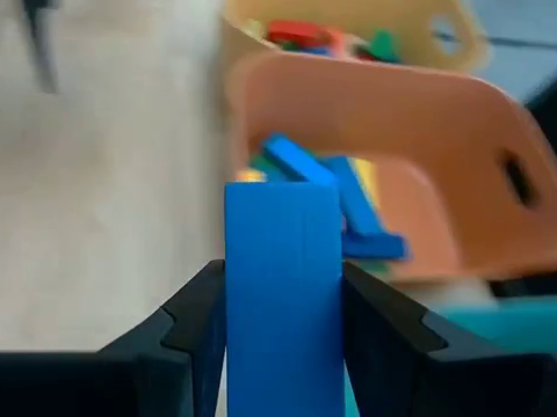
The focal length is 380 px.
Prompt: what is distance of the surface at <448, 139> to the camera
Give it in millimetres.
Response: 410 millimetres or so.

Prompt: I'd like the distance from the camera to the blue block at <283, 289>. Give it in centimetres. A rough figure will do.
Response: 10 centimetres or so.

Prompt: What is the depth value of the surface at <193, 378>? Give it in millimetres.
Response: It's roughly 61 millimetres from the lens.

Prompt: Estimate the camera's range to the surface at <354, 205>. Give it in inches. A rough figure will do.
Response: Somewhere near 14 inches.

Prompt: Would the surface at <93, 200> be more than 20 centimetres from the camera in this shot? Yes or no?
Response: yes

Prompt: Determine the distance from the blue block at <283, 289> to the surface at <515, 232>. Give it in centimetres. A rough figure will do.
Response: About 33 centimetres apart.

